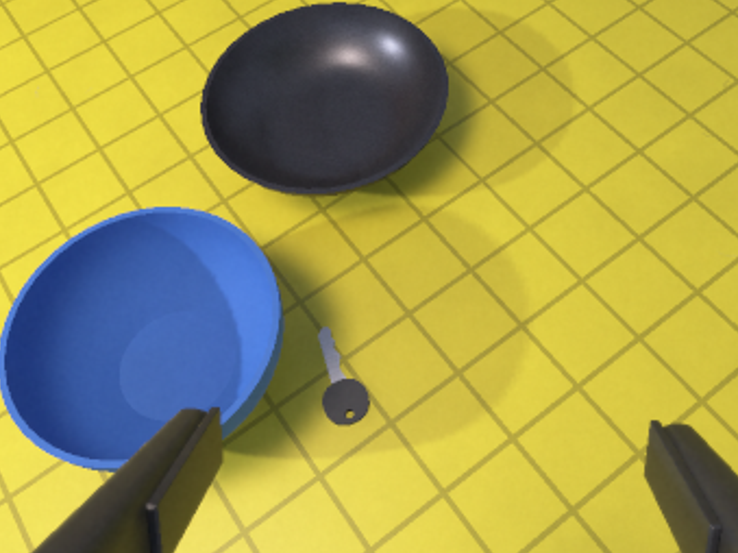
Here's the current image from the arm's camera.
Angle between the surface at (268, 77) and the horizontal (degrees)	38°
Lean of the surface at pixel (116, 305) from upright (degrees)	48°
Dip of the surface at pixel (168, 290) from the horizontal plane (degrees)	38°
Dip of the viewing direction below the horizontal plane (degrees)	61°
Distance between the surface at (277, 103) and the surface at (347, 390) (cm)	18 cm
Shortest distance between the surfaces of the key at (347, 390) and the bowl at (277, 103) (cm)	6 cm
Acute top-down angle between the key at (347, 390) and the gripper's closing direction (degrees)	79°
